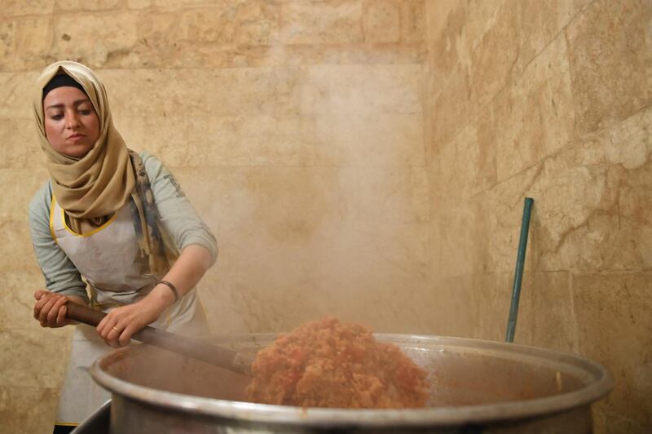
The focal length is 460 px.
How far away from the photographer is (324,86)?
10.5 feet

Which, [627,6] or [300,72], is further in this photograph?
[300,72]

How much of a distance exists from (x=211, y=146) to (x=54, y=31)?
1454mm

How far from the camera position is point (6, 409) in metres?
3.08

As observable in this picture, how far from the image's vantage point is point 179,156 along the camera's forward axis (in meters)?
3.20

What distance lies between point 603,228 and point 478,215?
0.95m

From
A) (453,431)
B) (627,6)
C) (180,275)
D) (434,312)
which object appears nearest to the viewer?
(453,431)

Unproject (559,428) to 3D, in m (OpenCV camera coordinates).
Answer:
(0.30, 0.27, 0.58)

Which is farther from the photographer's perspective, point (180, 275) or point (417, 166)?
point (417, 166)

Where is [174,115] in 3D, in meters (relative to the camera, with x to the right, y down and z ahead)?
(-1.06, -0.71, 3.23)

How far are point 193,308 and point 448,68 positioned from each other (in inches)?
76.0

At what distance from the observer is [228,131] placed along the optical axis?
3201 millimetres

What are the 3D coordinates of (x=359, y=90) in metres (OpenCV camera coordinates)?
(0.23, -0.88, 3.20)

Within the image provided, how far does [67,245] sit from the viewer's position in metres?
1.65

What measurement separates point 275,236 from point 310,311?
55 centimetres

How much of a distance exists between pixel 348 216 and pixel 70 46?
92.2 inches

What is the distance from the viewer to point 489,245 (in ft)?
6.64

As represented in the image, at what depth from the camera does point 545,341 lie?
1.50 meters

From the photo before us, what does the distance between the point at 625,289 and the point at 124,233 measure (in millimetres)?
1547

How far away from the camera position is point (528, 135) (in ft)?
5.41

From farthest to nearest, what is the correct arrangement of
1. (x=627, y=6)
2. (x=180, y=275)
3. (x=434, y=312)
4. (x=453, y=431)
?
(x=434, y=312), (x=180, y=275), (x=627, y=6), (x=453, y=431)

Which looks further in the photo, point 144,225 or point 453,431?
point 144,225

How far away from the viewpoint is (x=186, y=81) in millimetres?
3244
